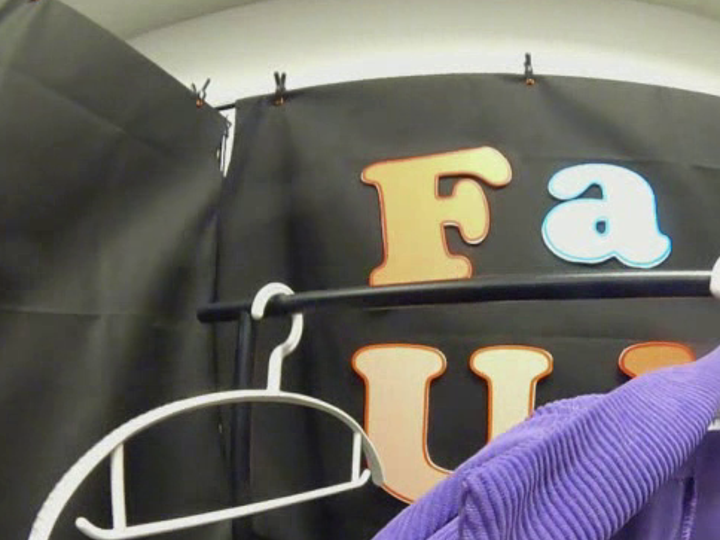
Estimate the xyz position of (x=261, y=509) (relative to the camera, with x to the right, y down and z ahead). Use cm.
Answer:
(-7.7, 19.3, 30.0)

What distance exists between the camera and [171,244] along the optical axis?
0.853 metres

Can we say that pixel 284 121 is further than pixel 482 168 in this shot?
Yes

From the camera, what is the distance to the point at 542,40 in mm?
1026

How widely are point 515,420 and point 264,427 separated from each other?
0.438m

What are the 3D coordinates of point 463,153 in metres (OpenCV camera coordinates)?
(0.190, -0.262, 0.886)

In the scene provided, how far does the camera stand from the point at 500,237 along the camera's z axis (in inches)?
31.13

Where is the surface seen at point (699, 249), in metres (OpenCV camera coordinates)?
(0.583, -0.079, 0.684)

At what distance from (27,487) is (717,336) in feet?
3.462

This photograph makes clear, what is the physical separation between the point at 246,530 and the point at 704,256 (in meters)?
0.826

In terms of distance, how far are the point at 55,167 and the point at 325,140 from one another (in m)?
0.547

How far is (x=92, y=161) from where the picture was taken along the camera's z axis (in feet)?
2.401

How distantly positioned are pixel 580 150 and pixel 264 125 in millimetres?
689

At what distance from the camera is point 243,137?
3.526 ft

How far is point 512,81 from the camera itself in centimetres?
94.7

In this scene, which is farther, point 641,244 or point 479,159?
point 479,159

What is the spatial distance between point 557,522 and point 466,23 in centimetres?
131.1

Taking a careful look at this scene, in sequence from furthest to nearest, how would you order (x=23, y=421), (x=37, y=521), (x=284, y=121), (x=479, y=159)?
(x=284, y=121) → (x=479, y=159) → (x=23, y=421) → (x=37, y=521)

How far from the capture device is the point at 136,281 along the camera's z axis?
0.747m

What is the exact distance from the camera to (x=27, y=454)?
46.2cm

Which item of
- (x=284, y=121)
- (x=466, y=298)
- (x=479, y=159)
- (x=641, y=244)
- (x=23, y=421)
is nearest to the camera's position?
(x=466, y=298)

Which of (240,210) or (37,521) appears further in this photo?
(240,210)

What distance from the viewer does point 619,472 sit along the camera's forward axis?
121 mm
